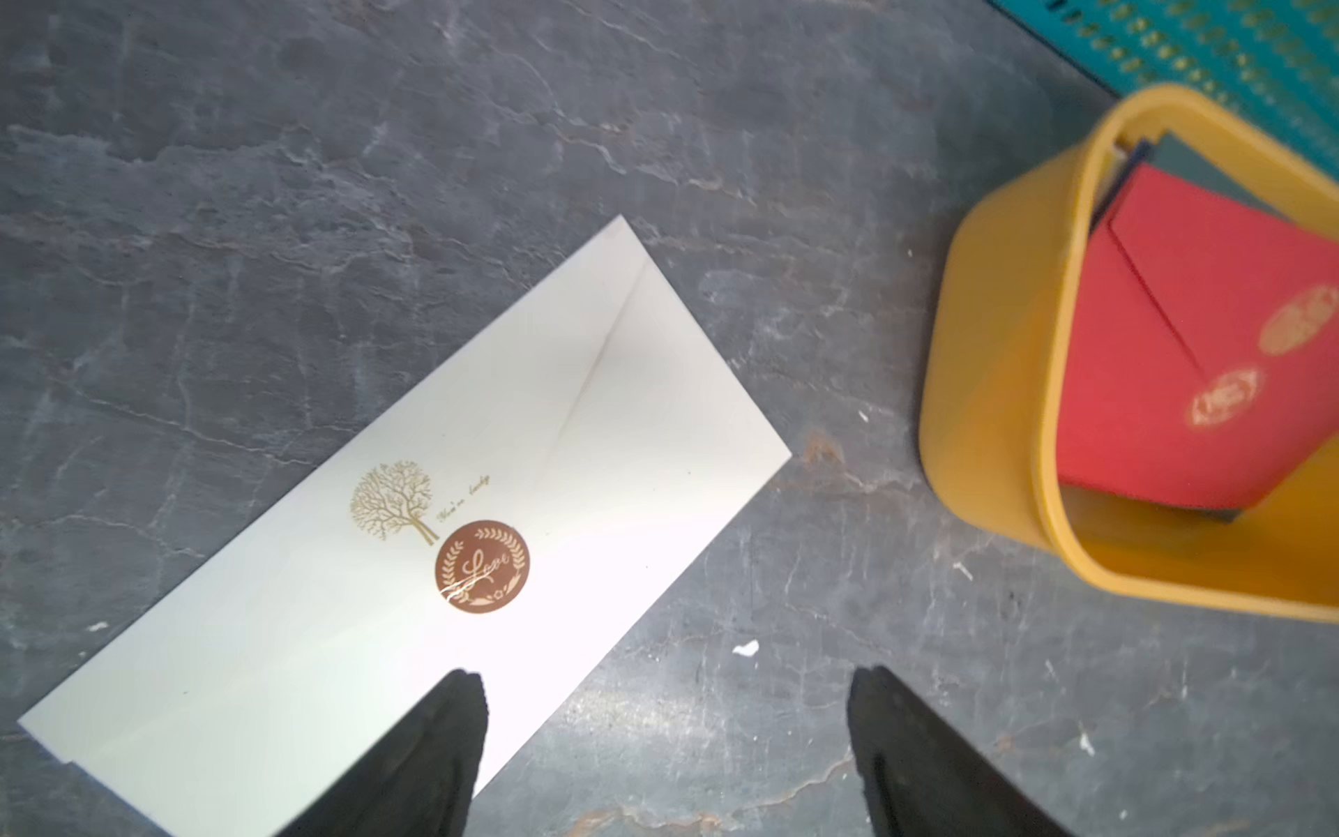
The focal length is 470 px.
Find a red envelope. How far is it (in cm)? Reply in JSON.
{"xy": [1201, 373], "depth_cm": 16.9}
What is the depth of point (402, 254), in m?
0.150
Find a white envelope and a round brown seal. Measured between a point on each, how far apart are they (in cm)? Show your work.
White envelope: pixel (593, 405), depth ~ 17.0 cm
Round brown seal: pixel (485, 553), depth ~ 16.1 cm
Difference in the image plane ~ 5.9 cm
Depth difference = 17.0 - 16.1 = 0.9 cm
Straight-line distance = sqrt(difference in the image plane**2 + depth difference**2) = sqrt(5.9**2 + 0.9**2) = 6.0 cm
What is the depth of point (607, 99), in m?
0.167
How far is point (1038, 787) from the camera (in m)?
0.247
